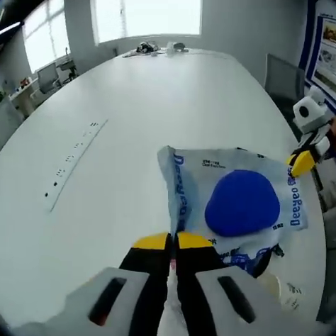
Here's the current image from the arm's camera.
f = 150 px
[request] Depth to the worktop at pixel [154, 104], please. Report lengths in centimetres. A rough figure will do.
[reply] 42 centimetres
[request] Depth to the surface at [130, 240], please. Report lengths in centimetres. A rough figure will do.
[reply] 20 centimetres
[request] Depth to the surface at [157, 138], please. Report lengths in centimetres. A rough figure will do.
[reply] 33 centimetres
